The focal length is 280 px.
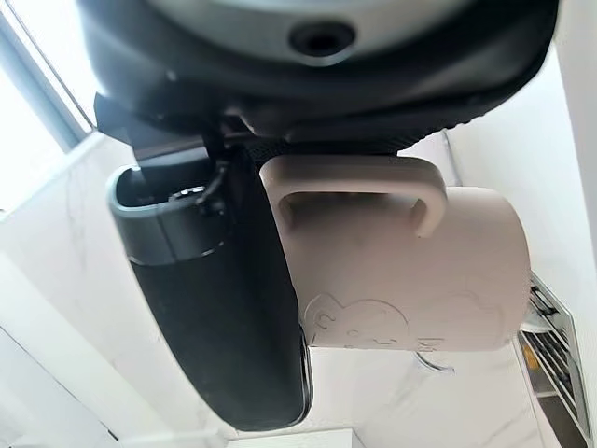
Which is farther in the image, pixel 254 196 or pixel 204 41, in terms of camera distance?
pixel 254 196

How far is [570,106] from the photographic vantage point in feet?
0.751

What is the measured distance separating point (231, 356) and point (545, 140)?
1.163 ft

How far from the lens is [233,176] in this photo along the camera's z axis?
5.6 cm

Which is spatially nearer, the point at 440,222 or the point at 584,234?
the point at 440,222

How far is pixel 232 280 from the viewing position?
2.41 inches

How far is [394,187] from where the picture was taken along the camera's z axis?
82 millimetres

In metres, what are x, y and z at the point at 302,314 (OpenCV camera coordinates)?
(0.001, 0.027, 0.095)

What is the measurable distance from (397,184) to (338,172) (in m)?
0.017

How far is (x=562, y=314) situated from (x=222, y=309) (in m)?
0.533

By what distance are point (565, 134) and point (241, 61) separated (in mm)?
319

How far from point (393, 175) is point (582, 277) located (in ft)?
1.228

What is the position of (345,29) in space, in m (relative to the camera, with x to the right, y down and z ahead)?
(0.006, -0.028, 0.039)

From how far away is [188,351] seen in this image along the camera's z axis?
0.070 metres

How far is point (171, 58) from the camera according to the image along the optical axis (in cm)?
4.1

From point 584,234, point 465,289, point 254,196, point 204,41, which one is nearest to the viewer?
point 204,41

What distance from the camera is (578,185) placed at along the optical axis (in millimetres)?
253

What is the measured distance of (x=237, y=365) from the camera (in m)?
0.073

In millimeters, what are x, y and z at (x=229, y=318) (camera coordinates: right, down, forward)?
(-16, 20, 65)

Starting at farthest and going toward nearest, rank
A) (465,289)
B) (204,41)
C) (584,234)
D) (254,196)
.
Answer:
1. (584,234)
2. (465,289)
3. (254,196)
4. (204,41)

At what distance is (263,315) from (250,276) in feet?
0.037

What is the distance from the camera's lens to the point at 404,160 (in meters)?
0.084

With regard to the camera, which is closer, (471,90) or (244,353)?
(471,90)
